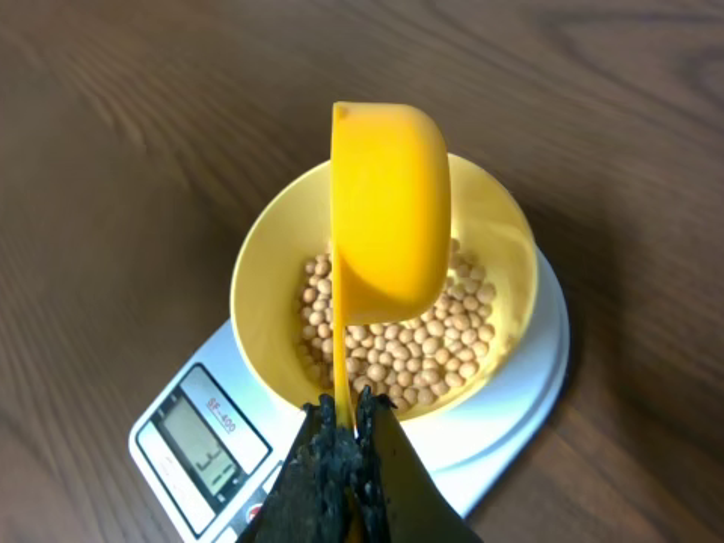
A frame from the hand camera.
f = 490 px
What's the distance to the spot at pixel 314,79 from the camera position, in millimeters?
About 376 mm.
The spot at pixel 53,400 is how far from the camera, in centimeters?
About 30.0 cm.
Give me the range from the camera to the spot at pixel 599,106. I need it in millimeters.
About 298 mm.
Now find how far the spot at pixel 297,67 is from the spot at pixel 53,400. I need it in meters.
About 0.299 m.
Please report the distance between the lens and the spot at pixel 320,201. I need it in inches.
About 8.8 in.
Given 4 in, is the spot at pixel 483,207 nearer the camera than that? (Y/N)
N.
